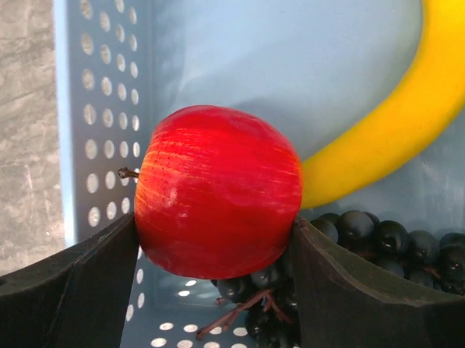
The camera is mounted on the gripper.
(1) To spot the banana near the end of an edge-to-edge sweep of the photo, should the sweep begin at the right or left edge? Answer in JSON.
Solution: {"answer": "left"}
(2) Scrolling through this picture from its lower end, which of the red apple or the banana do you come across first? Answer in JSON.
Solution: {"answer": "the red apple"}
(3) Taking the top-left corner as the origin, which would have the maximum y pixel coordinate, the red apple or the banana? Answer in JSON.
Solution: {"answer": "the red apple"}
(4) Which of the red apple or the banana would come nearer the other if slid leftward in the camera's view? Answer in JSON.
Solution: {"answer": "the banana"}
